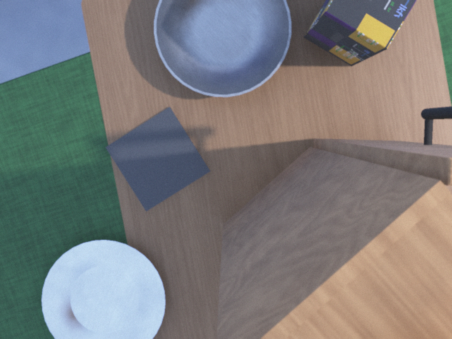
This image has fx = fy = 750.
What's the camera's distance to the bowl at column 222, row 42, in meters?
Answer:
0.975 m
distance from camera to the surface at column 121, row 66, in meters?
Answer:
0.982 m
How far are the tile at column 157, row 159 and the surface at column 108, row 278 from each other, in meters?
Answer:
0.171 m
hey which is further back, the plate at column 103, row 294 or the surface at column 381, row 286
Answer:
the plate at column 103, row 294
